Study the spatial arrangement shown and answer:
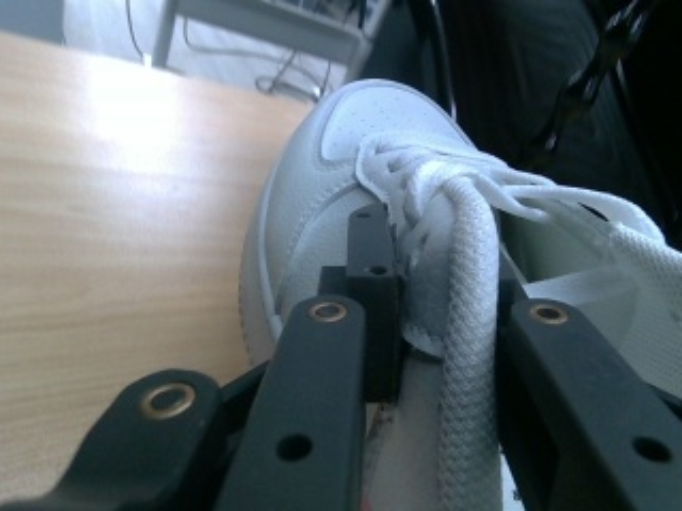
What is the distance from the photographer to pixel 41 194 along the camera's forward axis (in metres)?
0.266

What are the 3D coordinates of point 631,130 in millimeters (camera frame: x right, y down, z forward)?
(270, -116, 405)

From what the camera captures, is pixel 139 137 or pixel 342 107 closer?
pixel 342 107

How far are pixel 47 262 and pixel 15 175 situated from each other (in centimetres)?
6.9

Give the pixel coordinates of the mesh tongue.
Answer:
(674, 288)

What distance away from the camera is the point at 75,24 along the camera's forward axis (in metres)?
1.728

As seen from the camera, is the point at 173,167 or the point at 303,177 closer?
the point at 303,177

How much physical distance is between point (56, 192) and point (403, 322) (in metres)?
0.251

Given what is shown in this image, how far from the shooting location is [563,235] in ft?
0.353

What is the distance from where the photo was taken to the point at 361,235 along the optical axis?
10.3 cm

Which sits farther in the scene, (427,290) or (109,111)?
(109,111)

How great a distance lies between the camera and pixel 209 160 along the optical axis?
354 mm

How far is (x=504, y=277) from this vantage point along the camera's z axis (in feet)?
0.287

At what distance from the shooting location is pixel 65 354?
0.206m

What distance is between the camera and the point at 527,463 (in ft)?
0.224

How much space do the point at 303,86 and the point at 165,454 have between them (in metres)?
2.347

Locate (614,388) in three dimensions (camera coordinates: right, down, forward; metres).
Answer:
(0.036, 0.017, 0.057)
